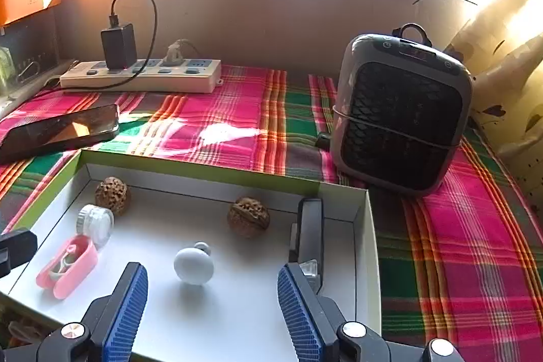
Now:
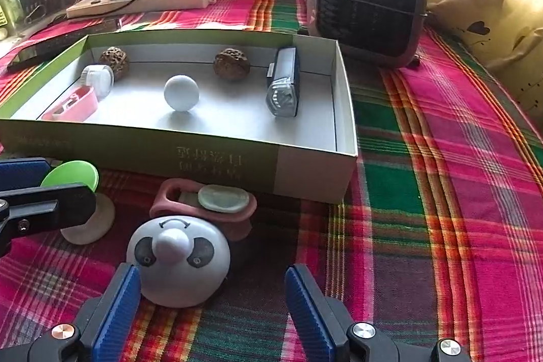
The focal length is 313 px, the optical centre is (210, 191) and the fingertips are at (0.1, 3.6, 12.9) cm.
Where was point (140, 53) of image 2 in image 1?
[143, 180]
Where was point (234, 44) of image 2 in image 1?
[251, 186]
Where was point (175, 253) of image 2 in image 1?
out of view
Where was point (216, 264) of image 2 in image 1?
out of view
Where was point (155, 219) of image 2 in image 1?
out of view
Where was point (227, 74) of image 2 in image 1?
[244, 233]
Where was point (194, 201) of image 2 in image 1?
out of view
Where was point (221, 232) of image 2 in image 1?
out of view
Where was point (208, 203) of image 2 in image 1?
out of view
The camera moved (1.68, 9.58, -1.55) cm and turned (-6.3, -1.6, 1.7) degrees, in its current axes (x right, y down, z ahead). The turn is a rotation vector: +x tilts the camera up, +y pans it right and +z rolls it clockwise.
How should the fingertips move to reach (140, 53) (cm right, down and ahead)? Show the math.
Same point in image 1: (143, 180)
Lens distortion: too large to triangulate
Estimated depth ≈ 27.6 cm
Right of the camera ≈ -6.7 cm
Down from the camera ≈ -13.3 cm
From the fingertips = (right, down, depth) - fingertips = (-6.7, -13.3, 27.6) - (0.1, 3.6, 12.9) = (-6.8, -16.9, 14.7) cm
Between the fingers? no
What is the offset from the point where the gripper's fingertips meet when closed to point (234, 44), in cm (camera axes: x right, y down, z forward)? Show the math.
Same point in image 1: (251, 186)
Lens distortion: too large to triangulate
Estimated depth ≈ 24.6 cm
Right of the camera ≈ 2.1 cm
Down from the camera ≈ -12.6 cm
From the fingertips = (right, down, depth) - fingertips = (2.1, -12.6, 24.6) - (0.1, 3.6, 12.9) = (2.0, -16.2, 11.7) cm
Between the fingers? no
